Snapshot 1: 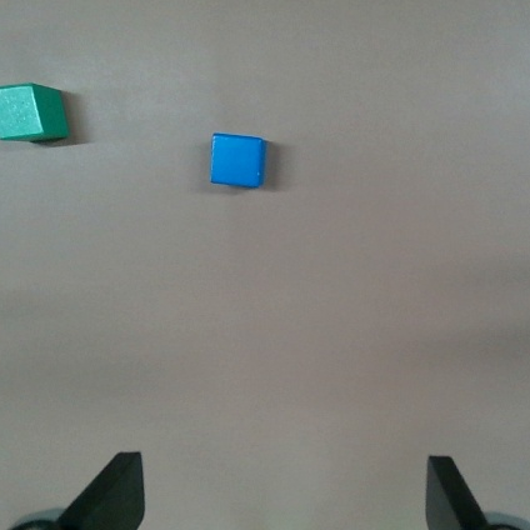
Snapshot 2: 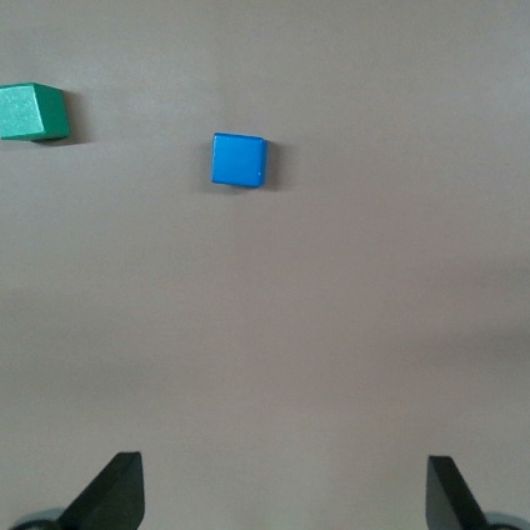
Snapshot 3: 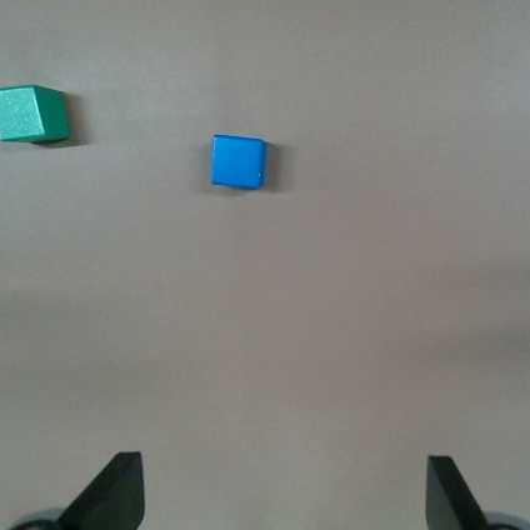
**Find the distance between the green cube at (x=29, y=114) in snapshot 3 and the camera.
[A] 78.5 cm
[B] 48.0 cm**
B

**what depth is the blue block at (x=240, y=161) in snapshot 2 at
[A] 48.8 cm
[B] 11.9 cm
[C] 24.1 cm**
A

